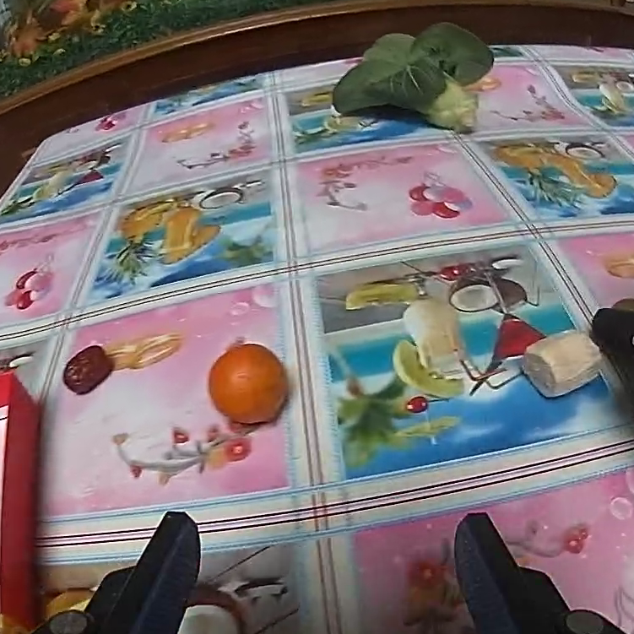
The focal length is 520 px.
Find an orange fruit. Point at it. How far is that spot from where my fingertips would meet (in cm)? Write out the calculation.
Where the fingertips would meet: pixel (326, 522), depth: about 13.1 cm
Orange fruit: pixel (246, 381), depth: about 20.8 cm
Ahead = object depth - fingertip depth = 20.8 - 13.1 = 7.7 cm
Right of the fingertips: about -3.3 cm
Down from the fingertips: about -3.7 cm
Total distance = sqrt(ahead^2 + right^2 + down^2) = sqrt(7.7^2 + (-3.3)^2 + (-3.7)^2) = 9.2 cm
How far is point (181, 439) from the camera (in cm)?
22.8
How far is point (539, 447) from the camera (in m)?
0.20
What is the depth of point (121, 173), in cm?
43.2
